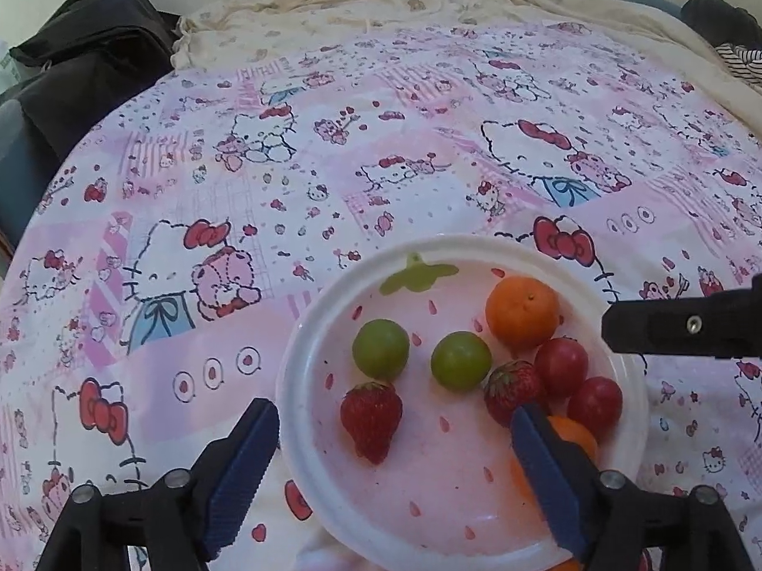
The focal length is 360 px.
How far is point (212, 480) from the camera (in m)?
0.071
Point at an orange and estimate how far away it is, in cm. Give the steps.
Location: (523, 308)
Edge pixels: (499, 341), (545, 284)
Apparent size = sqrt((545 - 499)**2 + (341 - 284)**2) = 73 px
Actual size ~ 4.1 cm
Depth = focal length * actual size / apparent size = 360 * 4.1 / 73 = 20.2 cm
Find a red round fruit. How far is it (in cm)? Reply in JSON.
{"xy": [595, 406], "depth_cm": 15.7}
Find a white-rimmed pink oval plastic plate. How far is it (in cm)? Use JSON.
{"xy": [442, 514], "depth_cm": 15.5}
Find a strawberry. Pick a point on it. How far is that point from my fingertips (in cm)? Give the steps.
Where the fingertips would meet: at (392, 404), depth ~ 13.1 cm
Strawberry: at (369, 411), depth ~ 16.7 cm
Forward = object depth - fingertip depth = 16.7 - 13.1 = 3.6 cm
Right of the fingertips ~ -1.1 cm
Down from the fingertips ~ 1.4 cm
Distance = sqrt(forward**2 + right**2 + down**2) = sqrt(3.6**2 + (-1.1)**2 + 1.4**2) = 4.0 cm
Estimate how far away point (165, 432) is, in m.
0.166
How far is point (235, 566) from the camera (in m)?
0.130
